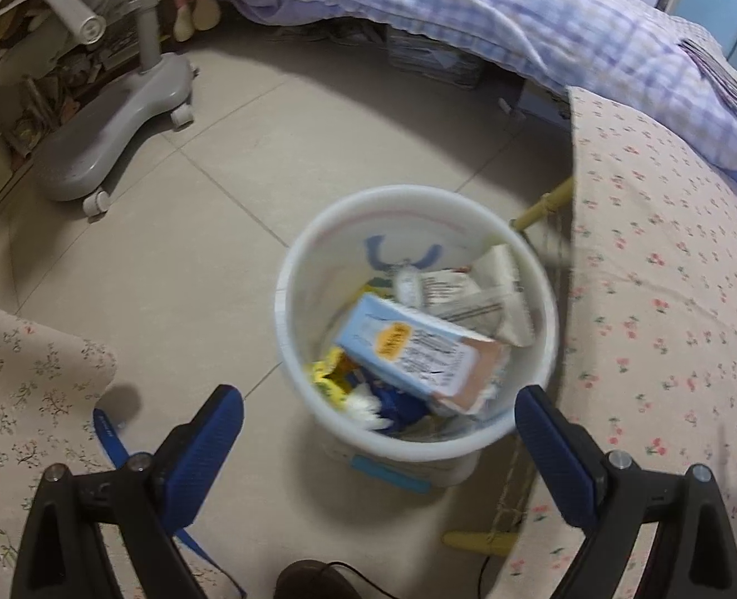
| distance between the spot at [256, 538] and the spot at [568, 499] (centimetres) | 49 |
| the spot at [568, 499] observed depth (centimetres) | 6 |
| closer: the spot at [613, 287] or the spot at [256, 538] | spot at [613, 287] |
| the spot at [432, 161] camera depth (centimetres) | 67 |
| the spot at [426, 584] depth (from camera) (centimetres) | 37 |
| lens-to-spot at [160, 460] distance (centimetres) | 7 |
